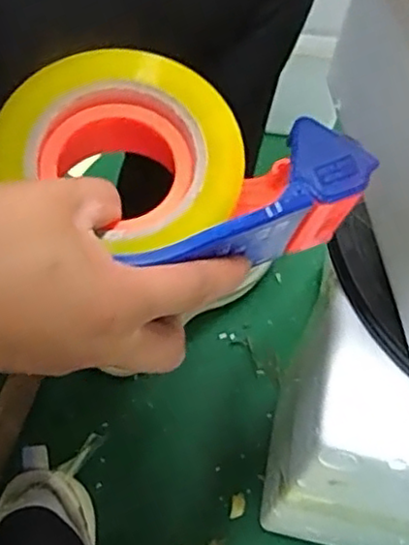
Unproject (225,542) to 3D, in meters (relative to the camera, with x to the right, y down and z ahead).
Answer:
(0.021, 0.271, 0.633)

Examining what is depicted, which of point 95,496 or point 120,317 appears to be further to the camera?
point 95,496

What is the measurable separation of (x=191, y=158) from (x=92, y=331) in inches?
4.23

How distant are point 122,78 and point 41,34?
0.163 meters

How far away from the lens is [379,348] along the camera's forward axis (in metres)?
0.474

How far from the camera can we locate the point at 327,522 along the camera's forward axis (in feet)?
1.876

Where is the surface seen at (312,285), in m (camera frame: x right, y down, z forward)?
(0.135, 0.017, 0.822)

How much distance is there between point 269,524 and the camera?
24.46 inches

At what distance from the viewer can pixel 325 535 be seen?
23.90 inches

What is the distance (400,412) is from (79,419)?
36.2 cm

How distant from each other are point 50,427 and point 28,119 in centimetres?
43.6

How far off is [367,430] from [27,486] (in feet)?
0.953

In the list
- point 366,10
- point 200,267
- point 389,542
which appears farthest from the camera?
point 389,542

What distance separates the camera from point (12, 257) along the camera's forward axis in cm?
23.9

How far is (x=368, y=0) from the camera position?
506mm

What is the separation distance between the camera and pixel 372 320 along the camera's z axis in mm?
475

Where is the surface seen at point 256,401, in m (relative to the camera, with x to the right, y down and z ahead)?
(0.059, 0.148, 0.732)

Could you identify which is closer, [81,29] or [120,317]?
[120,317]

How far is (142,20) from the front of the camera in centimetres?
45.9

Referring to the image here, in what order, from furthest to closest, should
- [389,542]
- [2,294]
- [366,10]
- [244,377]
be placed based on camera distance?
[244,377] → [389,542] → [366,10] → [2,294]

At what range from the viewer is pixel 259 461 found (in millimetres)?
692

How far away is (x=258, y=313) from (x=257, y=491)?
0.712 feet
